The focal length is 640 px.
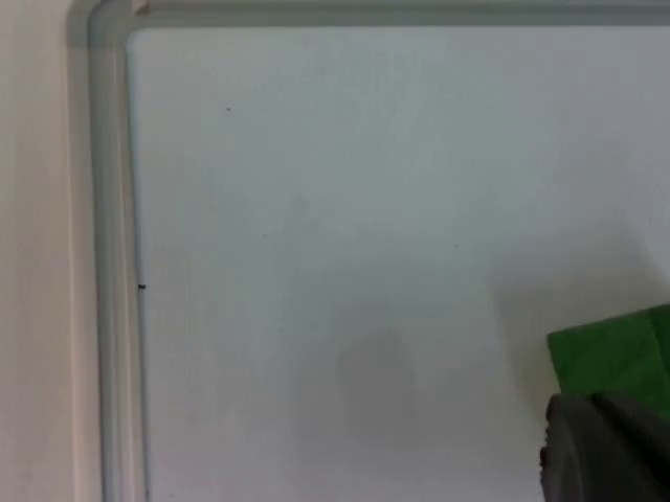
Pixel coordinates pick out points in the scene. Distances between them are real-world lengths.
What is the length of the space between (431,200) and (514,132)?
4.1 centimetres

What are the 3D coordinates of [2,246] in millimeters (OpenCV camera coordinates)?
(-96, -5, 185)

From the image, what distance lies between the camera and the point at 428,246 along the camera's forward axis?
0.21 m

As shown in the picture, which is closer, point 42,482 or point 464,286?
point 42,482

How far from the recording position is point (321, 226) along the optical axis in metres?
0.20

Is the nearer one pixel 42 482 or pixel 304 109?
pixel 42 482

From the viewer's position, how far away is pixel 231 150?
8.04 inches

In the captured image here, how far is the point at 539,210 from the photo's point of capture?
21.6 cm

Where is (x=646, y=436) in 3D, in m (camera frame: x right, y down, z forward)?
(0.047, 0.027, 0.099)

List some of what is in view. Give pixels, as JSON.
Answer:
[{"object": "green cube", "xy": [612, 350]}]

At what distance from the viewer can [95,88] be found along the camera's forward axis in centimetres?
20.2

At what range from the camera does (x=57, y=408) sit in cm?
17.6

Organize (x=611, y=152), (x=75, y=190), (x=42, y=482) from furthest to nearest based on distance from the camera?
(x=611, y=152) > (x=75, y=190) > (x=42, y=482)

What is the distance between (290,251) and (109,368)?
0.203ft

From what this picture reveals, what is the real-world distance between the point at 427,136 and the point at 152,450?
130 millimetres

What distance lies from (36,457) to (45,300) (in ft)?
0.14

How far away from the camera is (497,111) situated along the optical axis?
0.735 ft

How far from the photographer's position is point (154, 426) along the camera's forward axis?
7.02 inches
